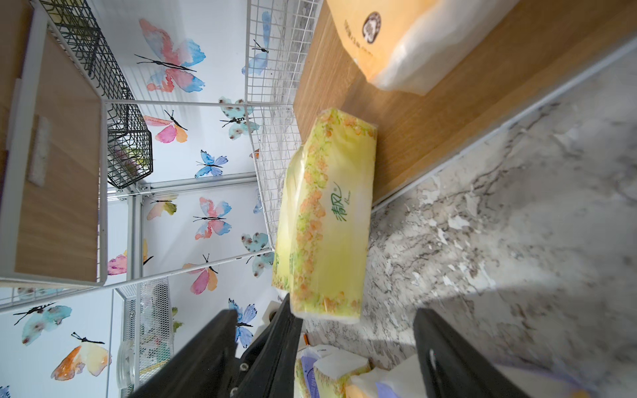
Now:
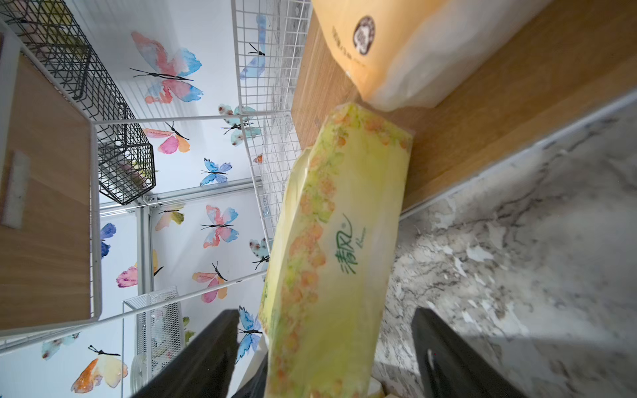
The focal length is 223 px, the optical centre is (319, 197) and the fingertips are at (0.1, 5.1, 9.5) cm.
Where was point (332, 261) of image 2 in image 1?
[330, 213]
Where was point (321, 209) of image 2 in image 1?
[319, 179]
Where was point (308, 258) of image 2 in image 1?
[314, 212]
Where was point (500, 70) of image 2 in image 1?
[476, 64]
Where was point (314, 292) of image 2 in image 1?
[320, 233]
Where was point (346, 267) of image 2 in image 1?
[339, 217]
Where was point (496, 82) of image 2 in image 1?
[473, 73]
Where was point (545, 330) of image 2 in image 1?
[508, 280]
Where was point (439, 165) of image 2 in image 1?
[427, 145]
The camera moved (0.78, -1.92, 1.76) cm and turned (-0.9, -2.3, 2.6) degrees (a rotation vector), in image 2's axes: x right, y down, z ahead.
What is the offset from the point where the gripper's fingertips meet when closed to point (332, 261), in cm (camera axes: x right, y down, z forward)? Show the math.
In image 1: (330, 213)
Lens distortion: small
With the camera's turn undone = (330, 213) rotated by (0.9, 2.3, -2.6) degrees = (340, 209)
Parallax in y = 209 - 261 = -52 px
Pixels from centre = 209 - 197 = 12 px
Depth = (focal length × move down - pixels from centre × move ahead) / parallax = (223 × (-1.92) - 12 × 1.76) / (-52) = (-428.16 - 21.12) / (-52) = -449.28 / (-52) = 8.6 cm
Right of the camera ≈ 0.5 cm
Down from the camera ≈ 2.3 cm
From the fingertips = (right, down, depth) - fingertips = (0.5, 2.3, 8.6) - (0.1, 5.1, 9.5) = (0.4, -2.8, -0.9) cm
Between the fingers? no
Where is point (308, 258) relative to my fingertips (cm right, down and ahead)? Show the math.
In image 1: (314, 212)
Lens distortion: small
With the camera's turn undone = (314, 212) rotated by (0.9, 2.3, -2.6) degrees = (324, 208)
Parallax in y = 208 - 258 = -50 px
Pixels from centre = 208 - 197 = 11 px
Depth = (focal length × move down - pixels from centre × move ahead) / parallax = (223 × (-1.92) - 11 × 1.76) / (-50) = (-428.16 - 19.36) / (-50) = -447.52 / (-50) = 9.0 cm
Right of the camera ≈ -0.5 cm
Down from the camera ≈ 2.3 cm
From the fingertips = (right, down, depth) - fingertips = (-0.5, 2.3, 9.0) - (0.1, 5.1, 9.5) = (-0.6, -2.8, -0.5) cm
Between the fingers? no
